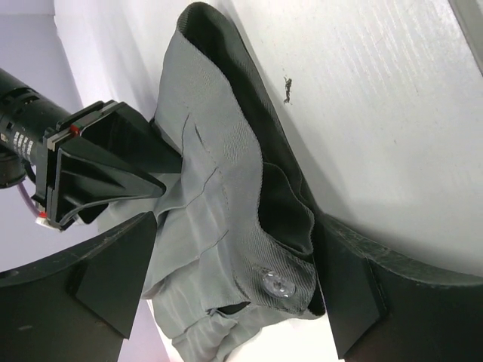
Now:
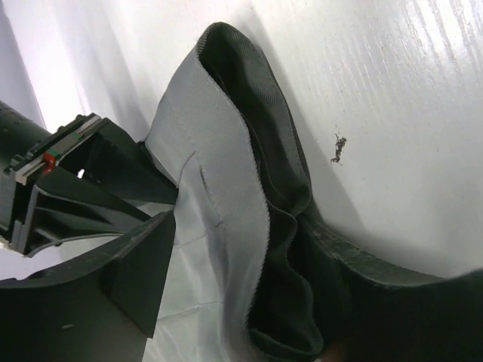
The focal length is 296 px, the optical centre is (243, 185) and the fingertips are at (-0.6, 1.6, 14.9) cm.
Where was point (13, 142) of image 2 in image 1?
[48, 121]
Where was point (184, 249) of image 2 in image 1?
[189, 208]
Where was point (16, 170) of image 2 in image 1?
[47, 137]
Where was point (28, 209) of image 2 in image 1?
[56, 173]
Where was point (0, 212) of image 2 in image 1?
[39, 181]
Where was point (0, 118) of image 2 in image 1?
[38, 104]
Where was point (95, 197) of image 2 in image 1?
[108, 159]
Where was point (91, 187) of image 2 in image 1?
[106, 152]
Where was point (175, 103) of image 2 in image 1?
[169, 75]
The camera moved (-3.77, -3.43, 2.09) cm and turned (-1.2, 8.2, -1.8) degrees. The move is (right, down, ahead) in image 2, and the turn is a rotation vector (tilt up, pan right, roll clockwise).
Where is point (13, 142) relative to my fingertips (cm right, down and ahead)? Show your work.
Same point in image 1: (48, 121)
Lens distortion: small
Corrected for the turn = (48, 121) rotated by (1.2, -8.2, 1.8) degrees = (-18, 99)
Disparity in y = 99 − 142 = -43 px
Pixels from centre = 99 − 185 = -86 px
Depth = (focal length × move down − pixels from centre × move ahead) ÷ disparity = (296 × (-3.43) − (-86) × 2.09) ÷ (-43) = (-1015.28 − (-179.74)) ÷ (-43) = -835.54 ÷ (-43) = 19.4 cm
Right of the camera ≈ -15.2 cm
Down from the camera ≈ -2.9 cm
Offset = (right, down, depth) − fingertips = (-15.2, -2.9, 19.4) − (-0.6, 1.6, 14.9) = (-14.6, -4.5, 4.5) cm
Is that point where the fingertips would close? no
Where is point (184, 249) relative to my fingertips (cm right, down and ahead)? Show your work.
Same point in image 1: (189, 208)
Lens distortion: small
Corrected for the turn = (189, 208) rotated by (1.2, -8.2, 1.8) degrees = (143, 200)
Disparity in y = 200 − 249 = -49 px
Pixels from centre = 200 − 185 = 15 px
Depth = (focal length × move down − pixels from centre × move ahead) ÷ disparity = (296 × (-3.43) − 15 × 2.09) ÷ (-49) = (-1015.28 − 31.35) ÷ (-49) = -1046.63 ÷ (-49) = 21.4 cm
Right of the camera = (x − centre x) × depth ÷ focal length = (184 − 243) × 21.4 ÷ 296 = -4.3 cm
Down from the camera = (y − centre y) × depth ÷ focal length = (249 − 185) × 21.4 ÷ 296 = 4.6 cm
Offset = (right, down, depth) − fingertips = (-4.3, 4.6, 21.4) − (-0.6, 1.6, 14.9) = (-3.7, 3.0, 6.5) cm
Is that point where the fingertips would close? no
